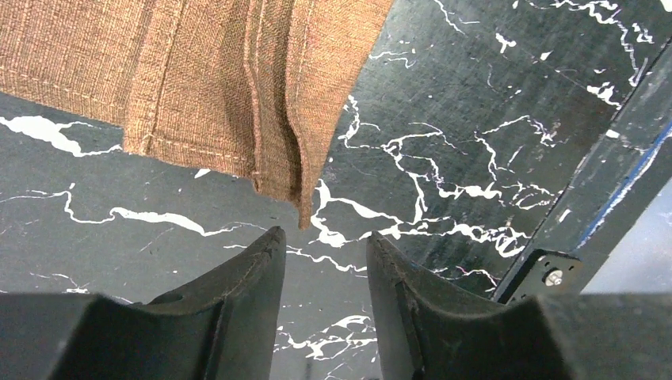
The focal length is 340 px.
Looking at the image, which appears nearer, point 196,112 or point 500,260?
point 196,112

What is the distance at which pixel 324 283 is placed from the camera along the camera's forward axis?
250mm

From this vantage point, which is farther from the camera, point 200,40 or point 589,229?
point 589,229

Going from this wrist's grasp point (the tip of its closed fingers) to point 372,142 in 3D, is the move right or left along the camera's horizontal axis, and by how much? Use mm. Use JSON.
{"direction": "right", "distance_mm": 28}

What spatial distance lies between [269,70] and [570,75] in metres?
0.206

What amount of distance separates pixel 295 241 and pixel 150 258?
8.7 centimetres

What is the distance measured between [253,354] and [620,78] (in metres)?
0.303

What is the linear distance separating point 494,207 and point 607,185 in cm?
12.2

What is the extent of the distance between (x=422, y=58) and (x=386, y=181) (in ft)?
0.252

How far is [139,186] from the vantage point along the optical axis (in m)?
0.176

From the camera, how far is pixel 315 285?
248mm

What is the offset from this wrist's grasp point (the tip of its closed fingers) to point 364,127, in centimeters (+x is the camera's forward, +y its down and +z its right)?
(5.1, -5.6, 2.3)

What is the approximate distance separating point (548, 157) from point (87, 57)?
11.57 inches

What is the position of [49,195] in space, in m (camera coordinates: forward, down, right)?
(0.166, 0.001, -0.137)

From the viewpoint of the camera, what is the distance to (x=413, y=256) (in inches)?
10.41

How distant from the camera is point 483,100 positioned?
0.709 feet

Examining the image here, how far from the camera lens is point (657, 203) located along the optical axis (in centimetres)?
33.7

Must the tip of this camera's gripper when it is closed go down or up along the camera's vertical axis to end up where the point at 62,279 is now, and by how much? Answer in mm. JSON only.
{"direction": "down", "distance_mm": 30}

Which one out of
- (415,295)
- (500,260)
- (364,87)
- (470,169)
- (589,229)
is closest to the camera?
(415,295)

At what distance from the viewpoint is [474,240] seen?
27.8 centimetres

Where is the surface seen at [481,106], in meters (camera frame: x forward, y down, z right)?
(0.218, -0.056, 0.097)

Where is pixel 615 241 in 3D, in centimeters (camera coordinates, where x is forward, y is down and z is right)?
(34.8, 5.0, 29.4)

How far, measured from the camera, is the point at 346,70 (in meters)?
0.165

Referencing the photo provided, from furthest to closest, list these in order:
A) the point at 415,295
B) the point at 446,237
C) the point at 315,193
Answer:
the point at 446,237 > the point at 315,193 > the point at 415,295

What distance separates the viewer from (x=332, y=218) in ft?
0.734

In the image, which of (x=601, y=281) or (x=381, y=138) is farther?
(x=601, y=281)

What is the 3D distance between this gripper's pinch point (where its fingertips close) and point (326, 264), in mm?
98
